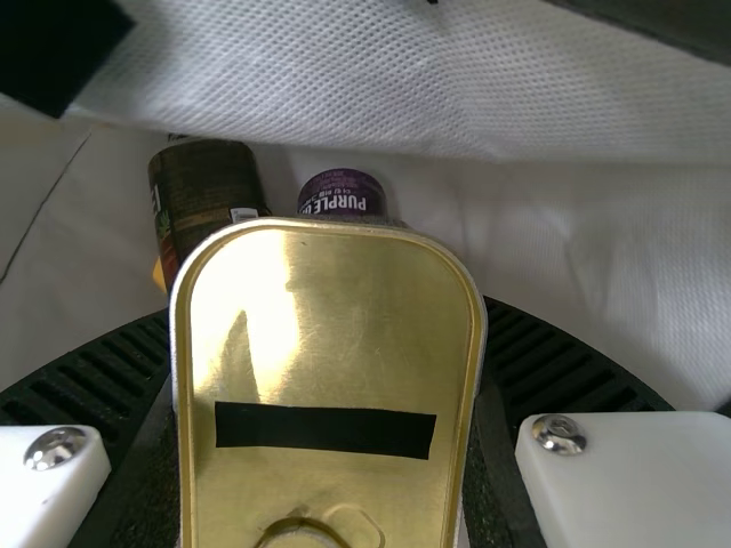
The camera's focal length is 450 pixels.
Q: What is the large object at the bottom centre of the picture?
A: It is a gold-coloured metal tin with rounded corners and a pull tab.
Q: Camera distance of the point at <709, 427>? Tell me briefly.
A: Estimated at 62 mm.
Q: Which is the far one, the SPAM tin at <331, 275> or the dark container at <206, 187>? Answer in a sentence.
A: The farther one is the dark container.
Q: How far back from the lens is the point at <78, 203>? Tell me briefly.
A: 280 mm or so.
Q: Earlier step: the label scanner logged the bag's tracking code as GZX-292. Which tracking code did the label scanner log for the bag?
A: GZX-292
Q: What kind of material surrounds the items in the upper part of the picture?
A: They are surrounded by a white, textured, fabric-like material.
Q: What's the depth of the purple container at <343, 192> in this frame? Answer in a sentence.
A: That's 253 mm.
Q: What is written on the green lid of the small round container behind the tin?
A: The container is purple, not green; the visible word is "PURPLE".
